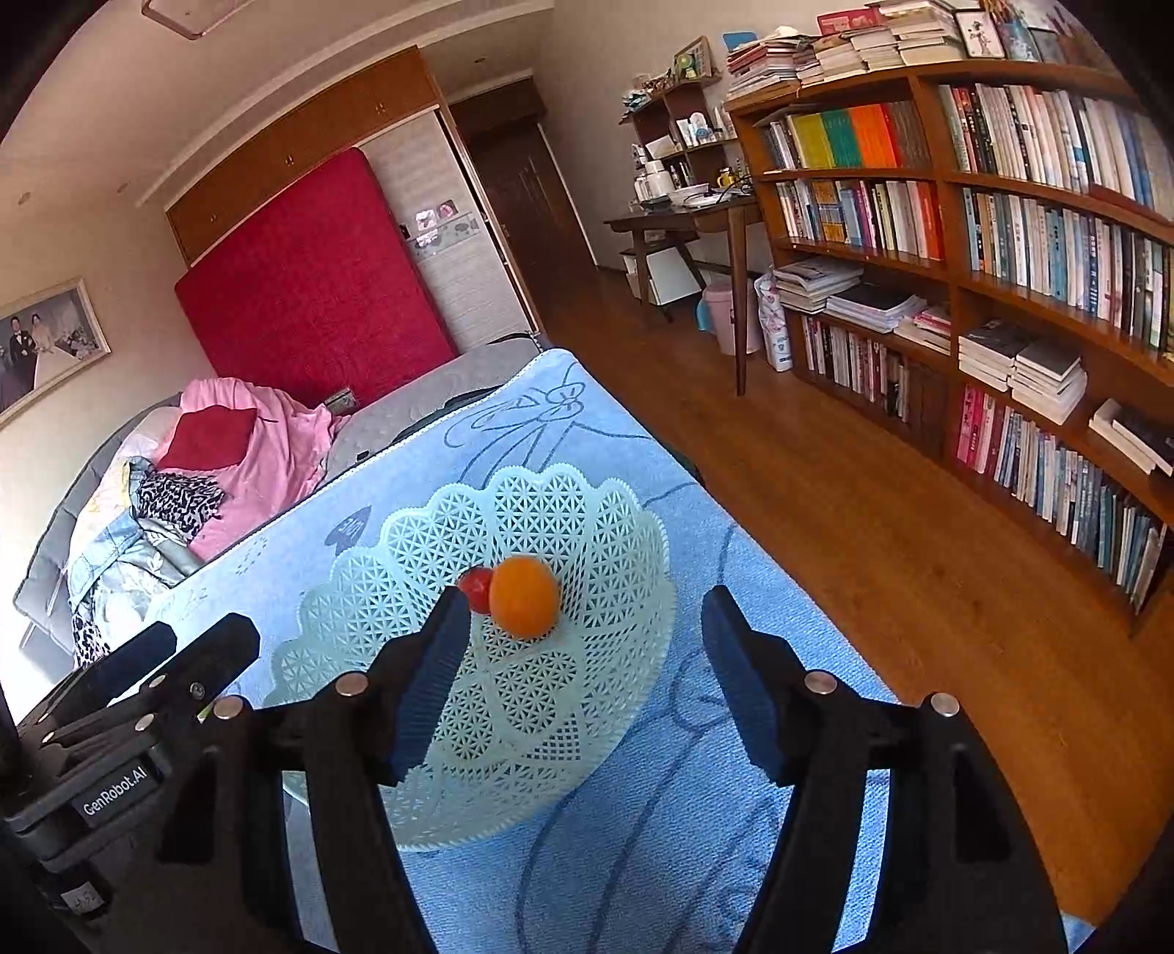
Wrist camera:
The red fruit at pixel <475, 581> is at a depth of 10 inches.
